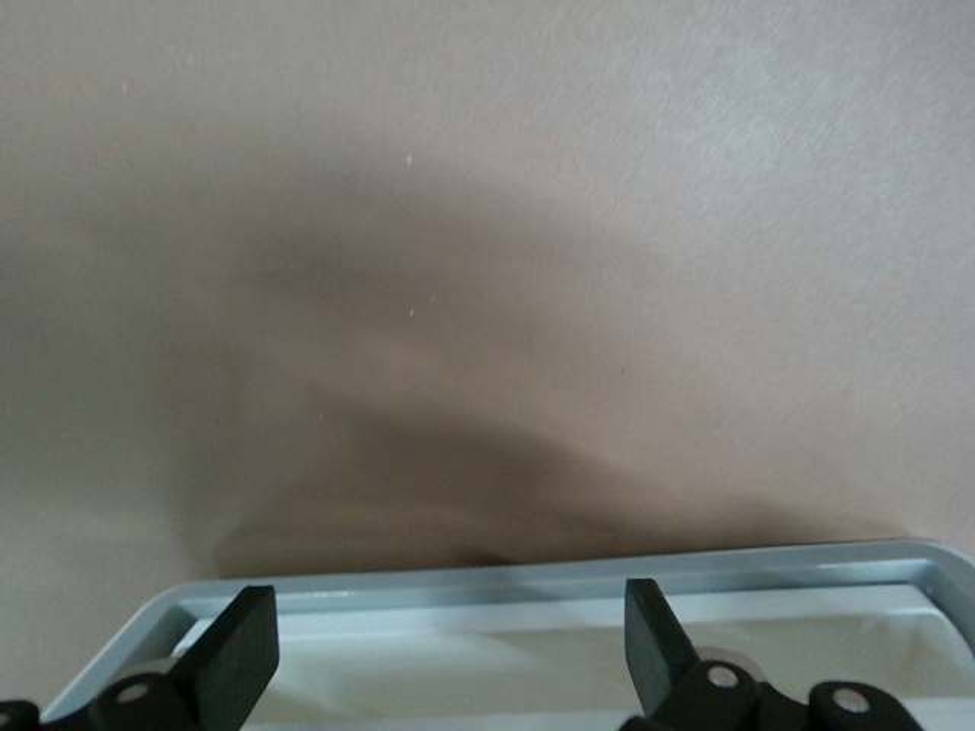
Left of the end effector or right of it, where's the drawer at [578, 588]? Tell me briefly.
The drawer at [578, 588] lies to the gripper's right.

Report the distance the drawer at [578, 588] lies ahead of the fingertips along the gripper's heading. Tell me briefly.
The approach-axis offset between the TCP and the drawer at [578, 588] is 0.030 meters.

